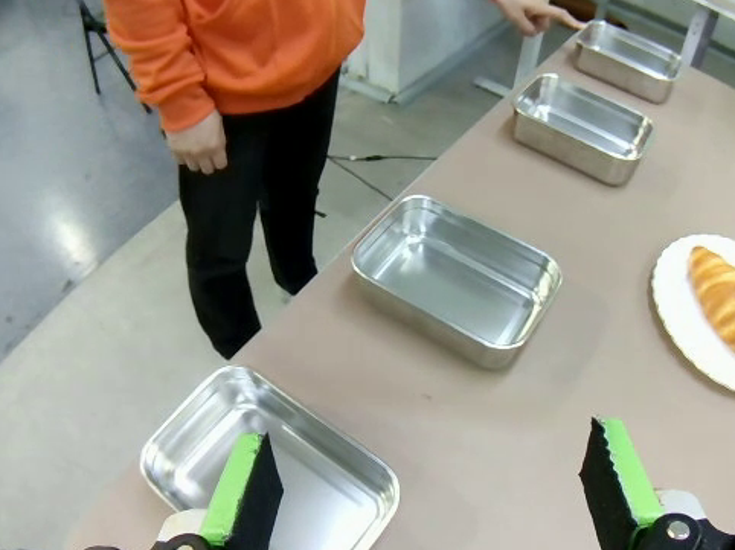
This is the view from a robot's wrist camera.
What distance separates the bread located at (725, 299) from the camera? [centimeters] 51.6 centimeters.
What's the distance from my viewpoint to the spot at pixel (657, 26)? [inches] 113.3 inches.
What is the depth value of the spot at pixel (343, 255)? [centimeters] 57.8 centimeters.
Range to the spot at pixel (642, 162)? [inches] 27.6 inches.
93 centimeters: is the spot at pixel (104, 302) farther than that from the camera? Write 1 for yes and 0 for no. 1
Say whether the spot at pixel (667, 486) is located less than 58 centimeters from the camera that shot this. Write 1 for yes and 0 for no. 1
